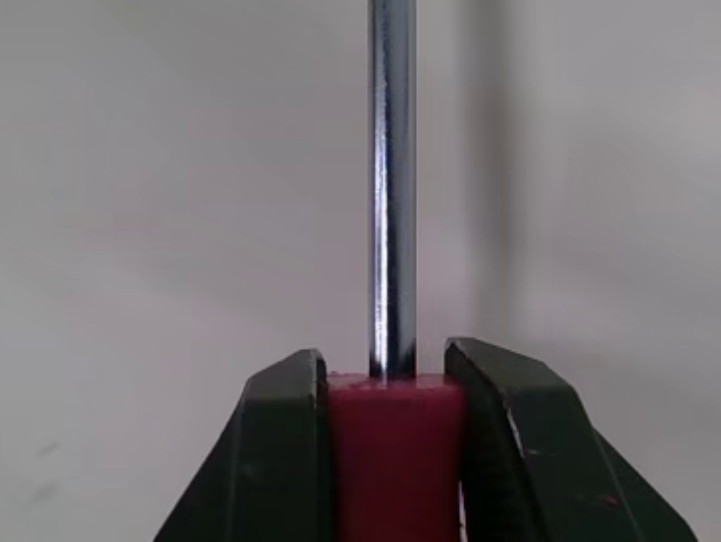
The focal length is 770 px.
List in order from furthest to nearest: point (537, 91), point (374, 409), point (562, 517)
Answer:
point (537, 91), point (374, 409), point (562, 517)

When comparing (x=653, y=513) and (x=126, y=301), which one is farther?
(x=126, y=301)

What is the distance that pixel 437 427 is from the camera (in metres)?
0.085

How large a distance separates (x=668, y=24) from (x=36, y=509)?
0.120 metres

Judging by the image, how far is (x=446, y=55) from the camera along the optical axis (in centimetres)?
10.8

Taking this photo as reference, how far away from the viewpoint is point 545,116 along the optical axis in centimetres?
10.8

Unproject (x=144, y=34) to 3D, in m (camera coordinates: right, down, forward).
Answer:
(-0.033, -0.036, 0.116)

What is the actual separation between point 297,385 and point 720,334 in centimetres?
6.0

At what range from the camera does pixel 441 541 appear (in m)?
0.084

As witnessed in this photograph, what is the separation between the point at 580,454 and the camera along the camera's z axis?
0.069 metres

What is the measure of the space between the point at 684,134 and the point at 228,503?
0.255 ft

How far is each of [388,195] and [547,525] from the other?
0.049 m

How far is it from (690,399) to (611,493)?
45 mm

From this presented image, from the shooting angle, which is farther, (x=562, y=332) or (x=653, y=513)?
(x=562, y=332)

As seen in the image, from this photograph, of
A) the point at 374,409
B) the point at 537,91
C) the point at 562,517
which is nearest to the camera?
the point at 562,517

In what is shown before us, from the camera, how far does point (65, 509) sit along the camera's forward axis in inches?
4.82

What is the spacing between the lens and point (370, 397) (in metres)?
0.085

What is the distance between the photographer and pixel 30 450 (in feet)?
0.404

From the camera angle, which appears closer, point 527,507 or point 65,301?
point 527,507

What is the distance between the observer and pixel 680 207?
0.347ft

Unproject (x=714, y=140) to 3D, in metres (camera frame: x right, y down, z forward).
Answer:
(0.047, -0.017, 0.105)

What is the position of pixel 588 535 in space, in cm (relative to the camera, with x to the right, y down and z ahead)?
(1.8, 2.1, 6.2)
